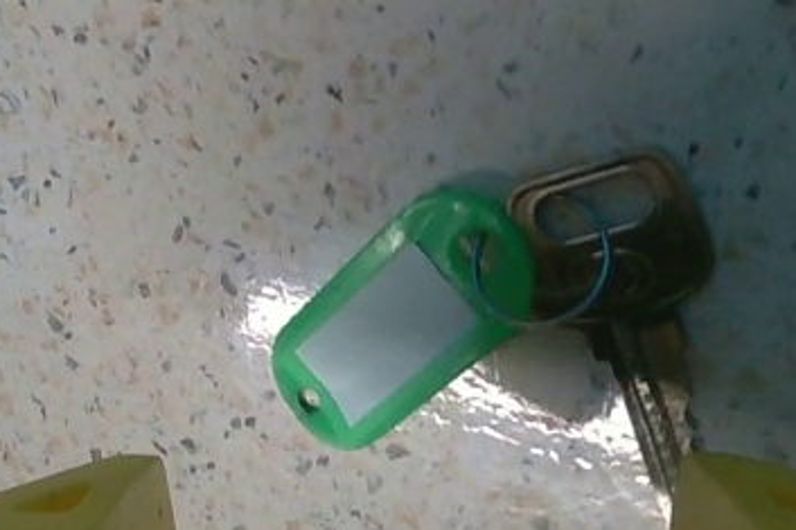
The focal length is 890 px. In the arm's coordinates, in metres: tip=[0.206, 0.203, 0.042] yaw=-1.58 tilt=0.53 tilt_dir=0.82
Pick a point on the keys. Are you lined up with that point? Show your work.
Keys: at (618, 265)
Where the gripper would land: (505, 402)
Offset right in the picture ≈ 0.016 m
Offset up in the picture ≈ 0.021 m
Picture right, in the arm's axes = (cos(yaw), sin(yaw)) = (cos(-1.58), sin(-1.58)) = (-0.009, -1.000)
Picture up, in the arm's axes = (-sin(yaw), cos(yaw)) = (1.000, -0.009)
Move = offset right × picture right + offset up × picture up = 0.016 × (-0.009, -1.000) + 0.021 × (1.000, -0.009) = (0.021, -0.016) m
Target = tip + move = (0.206, 0.203) + (0.021, -0.016) = (0.227, 0.187) m
Length of the move = √(0.021² + (-0.016)²) = 0.026 m
Lined up (within 0.02 m)? 0.026 ≥ 0.02, so no
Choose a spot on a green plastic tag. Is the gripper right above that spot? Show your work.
Green plastic tag: at (400, 325)
Where the gripper would land: (505, 402)
Offset right in the picture ≈ -0.014 m
Offset up in the picture ≈ 0.010 m
Picture right, in the arm's axes = (cos(yaw), sin(yaw)) = (cos(-1.58), sin(-1.58)) = (-0.009, -1.000)
Picture up, in the arm's axes = (-sin(yaw), cos(yaw)) = (1.000, -0.009)
Move = offset right × picture right + offset up × picture up = -0.014 × (-0.009, -1.000) + 0.010 × (1.000, -0.009) = (0.010, 0.014) m
Target = tip + move = (0.206, 0.203) + (0.010, 0.014) = (0.216, 0.217) m
Length of the move = √(0.010² + 0.014²) = 0.017 m
Lined up (within 0.02 m)? 0.017 < 0.02, so yes
